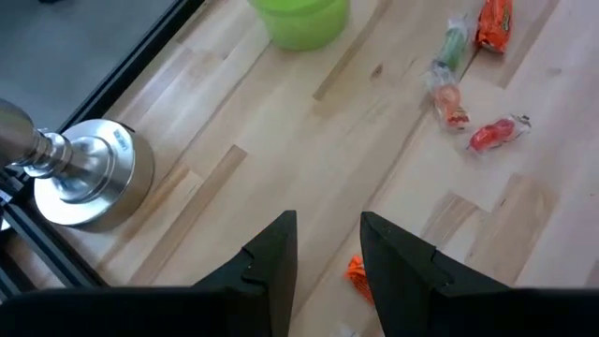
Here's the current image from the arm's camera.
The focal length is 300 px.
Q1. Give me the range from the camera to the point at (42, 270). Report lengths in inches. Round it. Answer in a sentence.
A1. The distance from the camera to the point at (42, 270) is 13 inches.

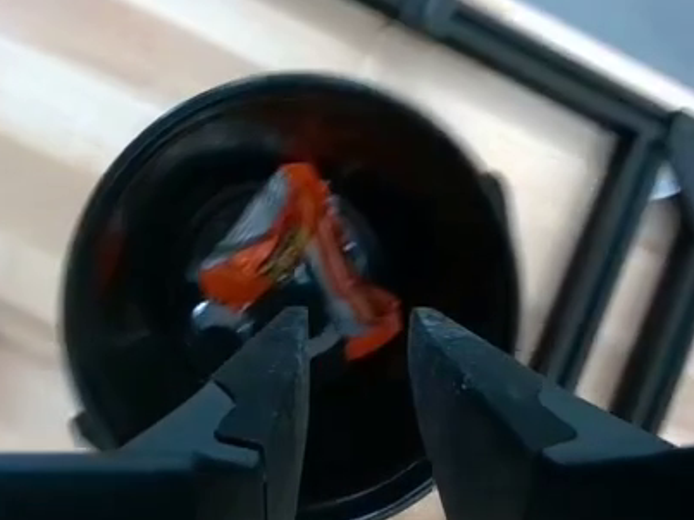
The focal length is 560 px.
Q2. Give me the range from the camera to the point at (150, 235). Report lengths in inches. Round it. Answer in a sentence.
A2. The distance from the camera to the point at (150, 235) is 9 inches.

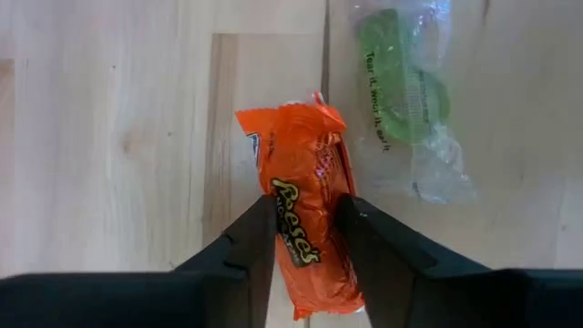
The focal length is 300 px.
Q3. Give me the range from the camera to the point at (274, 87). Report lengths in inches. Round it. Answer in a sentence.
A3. The distance from the camera to the point at (274, 87) is 4 inches.

